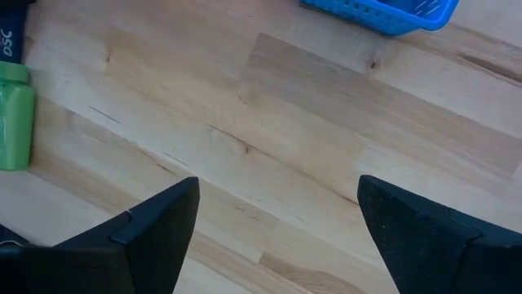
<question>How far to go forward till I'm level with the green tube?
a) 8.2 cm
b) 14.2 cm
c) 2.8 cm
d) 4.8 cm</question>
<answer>b)</answer>
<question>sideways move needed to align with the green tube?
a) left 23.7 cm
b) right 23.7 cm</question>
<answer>a)</answer>
